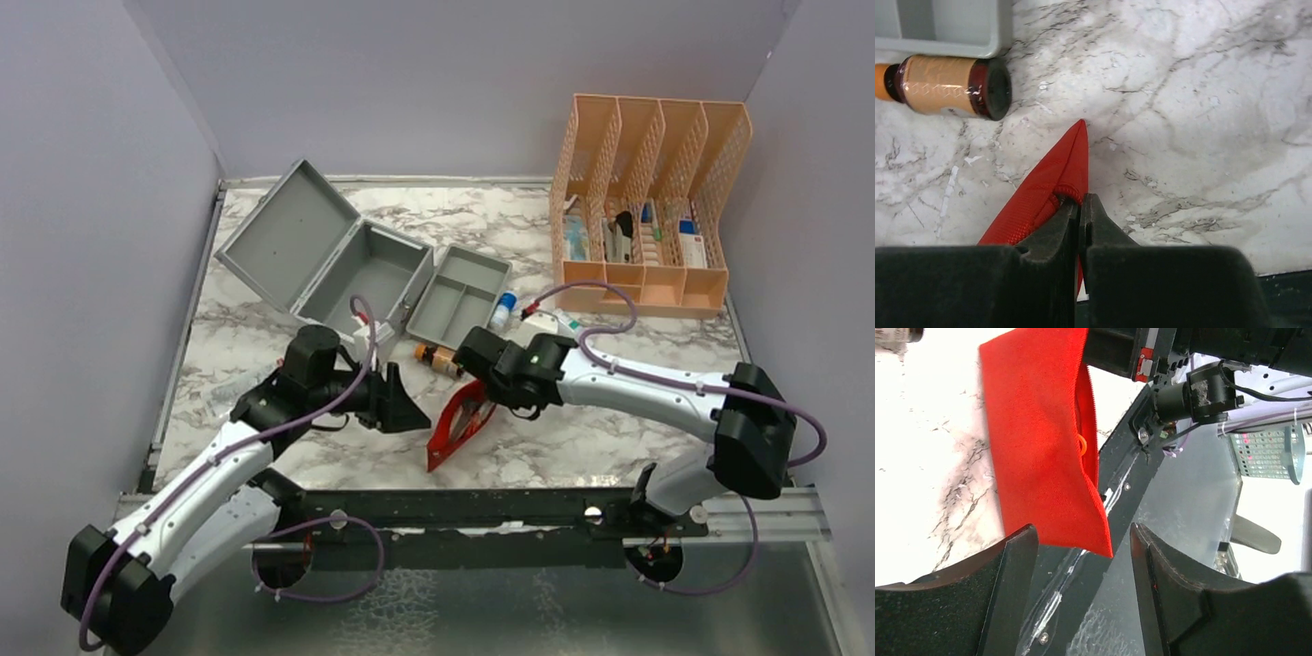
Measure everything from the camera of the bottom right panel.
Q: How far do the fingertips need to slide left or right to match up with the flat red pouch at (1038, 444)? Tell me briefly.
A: Something like 1.4 inches to the left.
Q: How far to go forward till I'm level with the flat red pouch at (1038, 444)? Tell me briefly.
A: Estimated 3.3 inches.
